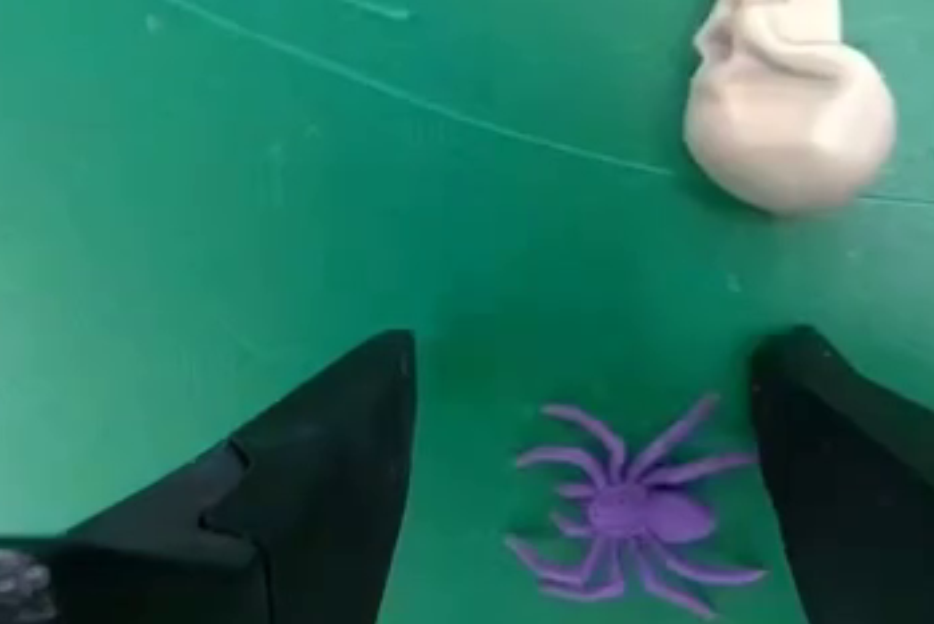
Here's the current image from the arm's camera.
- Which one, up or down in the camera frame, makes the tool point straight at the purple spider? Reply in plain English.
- Move down in the image.
